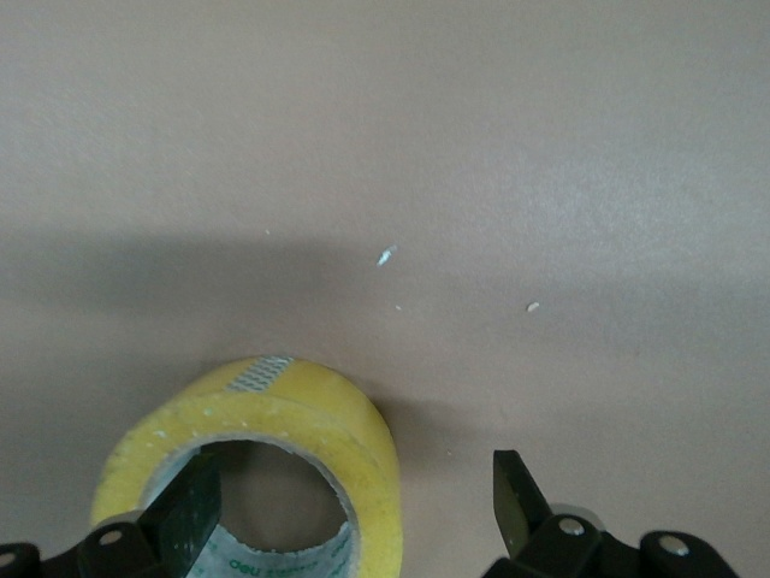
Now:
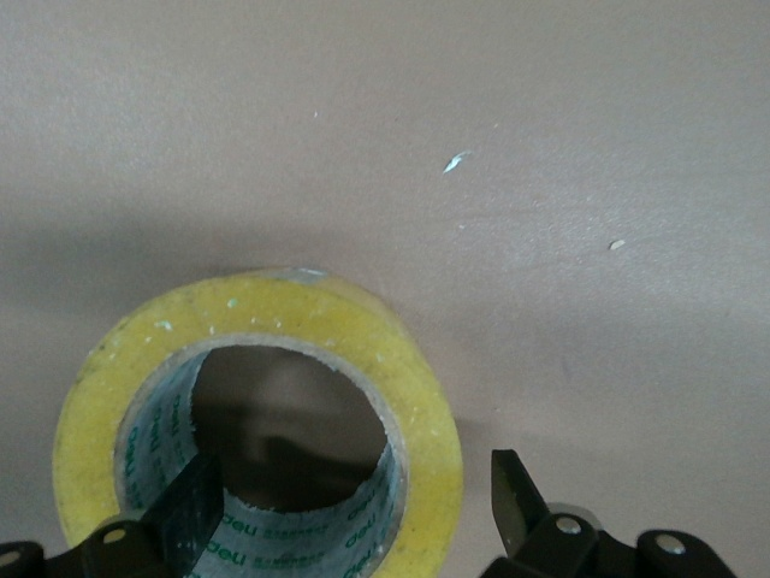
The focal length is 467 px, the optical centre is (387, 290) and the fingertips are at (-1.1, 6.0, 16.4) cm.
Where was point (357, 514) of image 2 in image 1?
[338, 552]
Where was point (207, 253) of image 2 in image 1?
[195, 352]
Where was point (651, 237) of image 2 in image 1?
[561, 297]
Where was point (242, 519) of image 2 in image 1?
[248, 562]
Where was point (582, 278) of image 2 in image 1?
[507, 337]
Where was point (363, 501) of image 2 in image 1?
[343, 540]
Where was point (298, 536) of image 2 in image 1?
[294, 573]
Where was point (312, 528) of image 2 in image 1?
[305, 565]
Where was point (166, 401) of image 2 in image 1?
[169, 481]
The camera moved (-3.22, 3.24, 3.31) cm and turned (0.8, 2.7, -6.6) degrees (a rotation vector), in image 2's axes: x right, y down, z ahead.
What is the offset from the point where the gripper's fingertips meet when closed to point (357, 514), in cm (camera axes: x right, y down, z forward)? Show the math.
Same point in image 1: (338, 552)
Lens distortion: small
With the camera's turn undone = (338, 552) rotated by (-0.8, -2.7, 6.6) degrees = (284, 554)
Parallax in x = 284 − 357 = -73 px
Pixels from centre = 284 − 387 = -103 px
Depth = (focal length × move right − pixels from centre × move ahead) / parallax = (467 × (-3.22) − (-103) × 3.31) / (-73) = (-1503.74 − (-340.93)) / (-73) = -1162.81 / (-73) = 15.9 cm
Right of the camera = (x − centre x) × depth / focal length = (357 − 387) × 15.9 / 467 = -1.0 cm
Down from the camera = (y − centre y) × depth / focal length = (514 − 290) × 15.9 / 467 = 7.6 cm
From the fingertips = (right, down, depth) − fingertips = (-1.0, 7.6, 15.9) − (-1.1, 6.0, 16.4) = (0.1, 1.6, -0.5) cm
If I closed now, would that point be between the fingertips? maybe
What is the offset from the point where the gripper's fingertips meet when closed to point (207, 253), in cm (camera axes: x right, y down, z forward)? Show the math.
Same point in image 1: (195, 352)
Lens distortion: small
With the camera's turn undone = (195, 352) rotated by (-0.8, -2.7, 6.6) degrees = (162, 336)
Parallax in y = 336 − 253 = 83 px
Pixels from centre = 336 − 290 = 46 px
Depth = (focal length × move down − pixels from centre × move ahead) / parallax = (467 × 3.24 − 46 × 3.31) / 83 = (1513.08 − 152.26) / 83 = 1360.82 / 83 = 16.4 cm
Right of the camera = (x − centre x) × depth / focal length = (207 − 387) × 16.4 / 467 = -6.3 cm
Down from the camera = (y − centre y) × depth / focal length = (253 − 290) × 16.4 / 467 = -1.3 cm
From the fingertips = (right, down, depth) − fingertips = (-6.3, -1.3, 16.4) − (-1.1, 6.0, 16.4) = (-5.2, -7.3, 0.0) cm
If I closed now, would that point be between the fingertips? no
